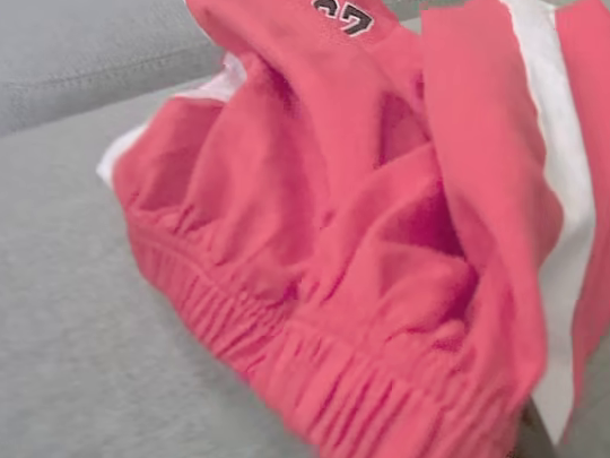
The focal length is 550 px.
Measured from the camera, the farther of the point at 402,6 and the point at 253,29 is the point at 402,6.
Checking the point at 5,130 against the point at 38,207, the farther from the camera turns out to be the point at 5,130.
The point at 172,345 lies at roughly 17.6 cm from the camera.
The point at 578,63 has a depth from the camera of 21.3 cm.
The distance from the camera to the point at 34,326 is 19.4 cm.
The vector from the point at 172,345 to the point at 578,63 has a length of 18.4 cm.
